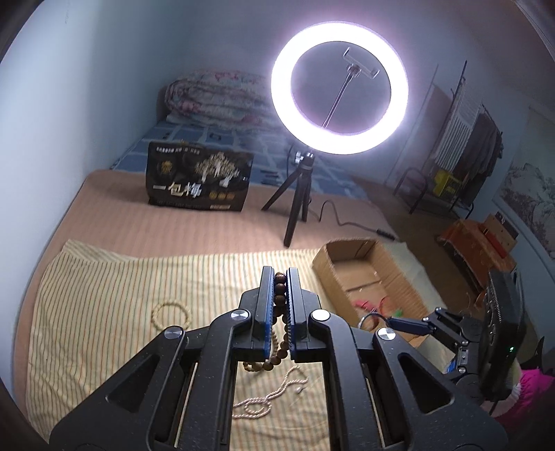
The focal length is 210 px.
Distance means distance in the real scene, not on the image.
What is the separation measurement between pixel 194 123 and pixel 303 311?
1.14 metres

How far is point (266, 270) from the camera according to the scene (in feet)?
0.37

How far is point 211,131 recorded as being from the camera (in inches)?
38.25

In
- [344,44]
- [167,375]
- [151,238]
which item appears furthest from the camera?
[151,238]

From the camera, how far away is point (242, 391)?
0.694 ft

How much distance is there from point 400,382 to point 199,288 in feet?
1.08

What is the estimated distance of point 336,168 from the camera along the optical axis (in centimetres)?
105.6

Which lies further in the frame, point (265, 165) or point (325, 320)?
point (265, 165)

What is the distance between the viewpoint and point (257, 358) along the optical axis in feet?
0.22

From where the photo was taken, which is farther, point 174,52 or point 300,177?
point 174,52

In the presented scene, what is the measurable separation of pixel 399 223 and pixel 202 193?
156.4cm

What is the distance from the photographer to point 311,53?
0.29m

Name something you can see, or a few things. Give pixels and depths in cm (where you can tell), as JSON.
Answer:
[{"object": "black printed bag", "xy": [199, 180], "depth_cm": 44.1}, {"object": "striped cloth", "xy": [103, 295], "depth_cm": 23.6}, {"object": "pale bead bracelet", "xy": [171, 315]}, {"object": "open cardboard box", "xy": [347, 250], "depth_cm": 45.1}, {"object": "tripod", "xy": [295, 208], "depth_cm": 45.8}, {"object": "long brown wooden bead necklace", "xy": [280, 295]}]

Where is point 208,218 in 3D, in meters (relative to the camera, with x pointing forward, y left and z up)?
(0.468, 0.157, 0.002)

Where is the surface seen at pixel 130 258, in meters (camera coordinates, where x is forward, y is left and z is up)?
(0.309, 0.261, -0.070)

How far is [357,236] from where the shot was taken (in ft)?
1.91

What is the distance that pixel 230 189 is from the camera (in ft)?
1.53

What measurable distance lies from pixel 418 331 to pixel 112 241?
503mm
